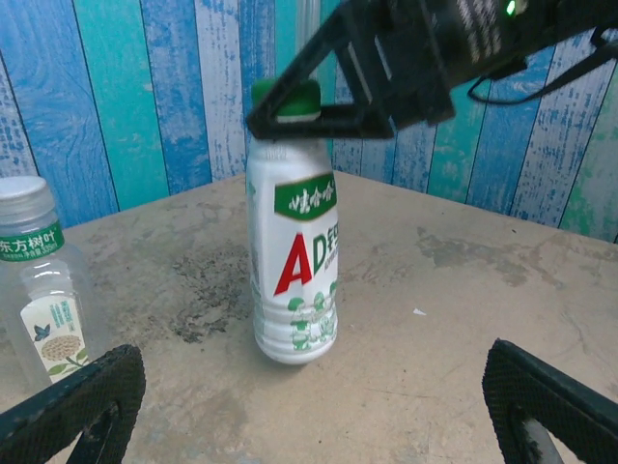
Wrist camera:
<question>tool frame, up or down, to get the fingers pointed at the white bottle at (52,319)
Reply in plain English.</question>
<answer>To aim directly at the white bottle at (52,319), the end effector must shift, in its own frame, down.</answer>
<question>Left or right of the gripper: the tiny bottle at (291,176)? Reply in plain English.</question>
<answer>Compared with the jaws, the tiny bottle at (291,176) is off to the left.</answer>
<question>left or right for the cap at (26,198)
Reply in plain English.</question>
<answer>Compared with the jaws, the cap at (26,198) is off to the left.</answer>
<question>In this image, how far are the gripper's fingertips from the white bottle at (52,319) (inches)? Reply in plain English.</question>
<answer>The white bottle at (52,319) sits 9.8 inches from the gripper's fingertips.</answer>
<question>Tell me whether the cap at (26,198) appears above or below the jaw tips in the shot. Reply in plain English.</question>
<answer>The cap at (26,198) appears above the jaw tips in the shot.</answer>
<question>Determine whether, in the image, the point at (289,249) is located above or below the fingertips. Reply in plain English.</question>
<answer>The point at (289,249) appears above the fingertips in the image.</answer>
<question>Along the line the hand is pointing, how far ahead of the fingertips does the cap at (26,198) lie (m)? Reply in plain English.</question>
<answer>The forward distance from the fingertips along the gripper's axis to the cap at (26,198) is 0.149 meters.</answer>
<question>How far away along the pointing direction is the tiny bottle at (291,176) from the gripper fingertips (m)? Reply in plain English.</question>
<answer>Only counting the approach direction, the tiny bottle at (291,176) is forward of the fingertip plane by 0.141 meters.</answer>
